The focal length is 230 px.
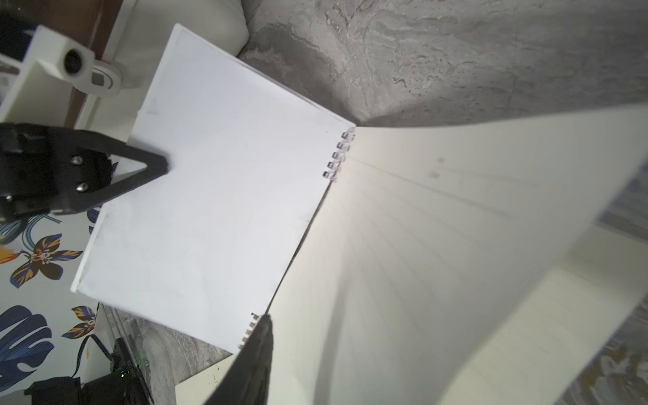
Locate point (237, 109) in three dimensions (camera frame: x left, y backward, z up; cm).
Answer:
(7.2, -21.0, 7.7)

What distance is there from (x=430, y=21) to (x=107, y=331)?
84.6 cm

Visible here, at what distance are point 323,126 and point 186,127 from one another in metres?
0.13

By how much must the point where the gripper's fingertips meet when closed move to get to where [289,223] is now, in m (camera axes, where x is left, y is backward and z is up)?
(0.026, -0.136, 0.027)

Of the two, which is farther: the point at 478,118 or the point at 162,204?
the point at 162,204

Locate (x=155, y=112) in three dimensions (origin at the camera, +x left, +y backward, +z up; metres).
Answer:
(0.147, -0.209, 0.074)

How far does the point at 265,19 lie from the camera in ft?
1.00

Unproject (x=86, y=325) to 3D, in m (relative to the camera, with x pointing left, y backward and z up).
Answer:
(0.629, -0.624, -0.327)

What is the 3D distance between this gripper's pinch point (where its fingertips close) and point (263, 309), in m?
0.17

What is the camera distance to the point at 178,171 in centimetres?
21.9

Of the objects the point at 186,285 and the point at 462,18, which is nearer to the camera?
the point at 462,18

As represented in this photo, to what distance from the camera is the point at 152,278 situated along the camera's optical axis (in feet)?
0.76

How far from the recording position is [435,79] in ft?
0.58

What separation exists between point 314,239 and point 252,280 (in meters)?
0.09

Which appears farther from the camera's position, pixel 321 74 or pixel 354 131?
pixel 321 74

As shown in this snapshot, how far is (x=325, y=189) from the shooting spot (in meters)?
0.23

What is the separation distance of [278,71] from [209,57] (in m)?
0.10

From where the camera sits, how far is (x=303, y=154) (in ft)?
0.72

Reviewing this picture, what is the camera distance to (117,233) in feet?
0.73

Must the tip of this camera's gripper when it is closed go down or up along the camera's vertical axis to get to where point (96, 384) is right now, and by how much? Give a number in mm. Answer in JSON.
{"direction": "down", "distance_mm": 276}

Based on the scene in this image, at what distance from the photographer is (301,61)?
25.7 centimetres

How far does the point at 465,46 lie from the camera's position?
6.59 inches

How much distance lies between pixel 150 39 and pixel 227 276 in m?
0.28

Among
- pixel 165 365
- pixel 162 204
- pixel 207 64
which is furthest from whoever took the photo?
pixel 165 365

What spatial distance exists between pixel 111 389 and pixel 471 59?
2.311 feet

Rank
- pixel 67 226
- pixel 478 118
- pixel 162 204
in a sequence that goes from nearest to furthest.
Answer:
pixel 478 118
pixel 162 204
pixel 67 226

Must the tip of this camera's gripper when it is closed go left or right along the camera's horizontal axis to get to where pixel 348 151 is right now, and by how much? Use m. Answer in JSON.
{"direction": "right", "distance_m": 0.032}
